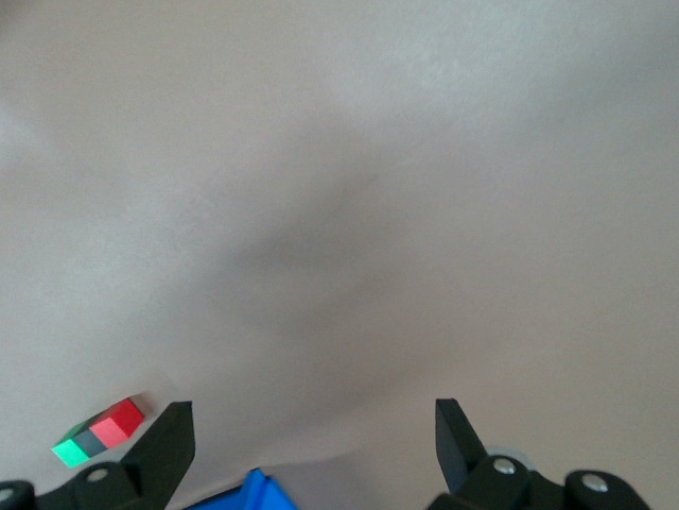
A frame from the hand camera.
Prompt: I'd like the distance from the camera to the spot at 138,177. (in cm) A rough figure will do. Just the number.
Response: 41

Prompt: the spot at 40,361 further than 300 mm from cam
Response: yes

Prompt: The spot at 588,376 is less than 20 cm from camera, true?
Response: no

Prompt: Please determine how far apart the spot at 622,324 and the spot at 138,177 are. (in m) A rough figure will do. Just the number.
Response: 0.51

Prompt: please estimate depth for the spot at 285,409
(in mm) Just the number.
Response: 485

